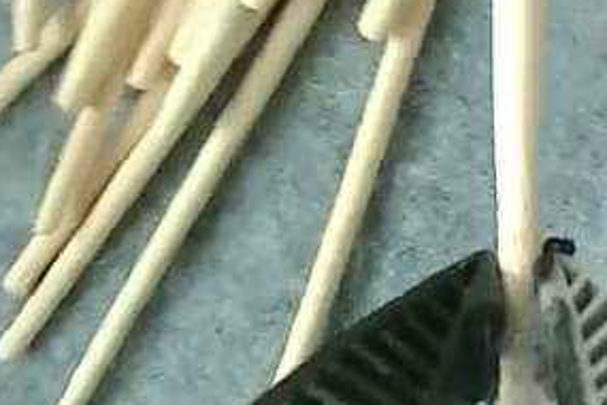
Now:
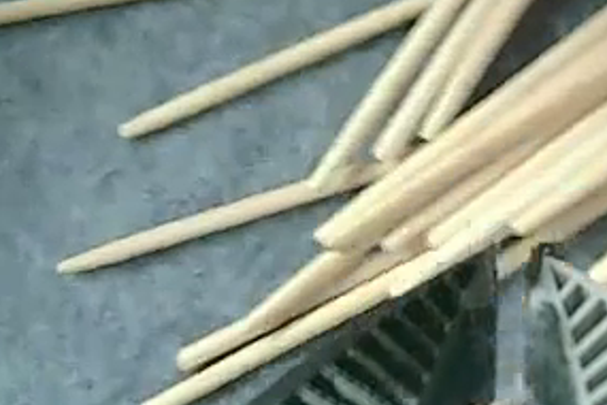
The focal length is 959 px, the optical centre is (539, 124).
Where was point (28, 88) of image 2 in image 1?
out of view
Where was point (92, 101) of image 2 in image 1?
out of view
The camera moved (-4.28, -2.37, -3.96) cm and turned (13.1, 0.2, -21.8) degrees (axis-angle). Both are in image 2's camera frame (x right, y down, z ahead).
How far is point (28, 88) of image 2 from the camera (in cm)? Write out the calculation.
Same point in image 1: out of view, so can't triangulate
Depth ≈ 26.8 cm
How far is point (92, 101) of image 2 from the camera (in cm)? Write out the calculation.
Same point in image 1: out of view, so can't triangulate
Depth ≈ 26.1 cm
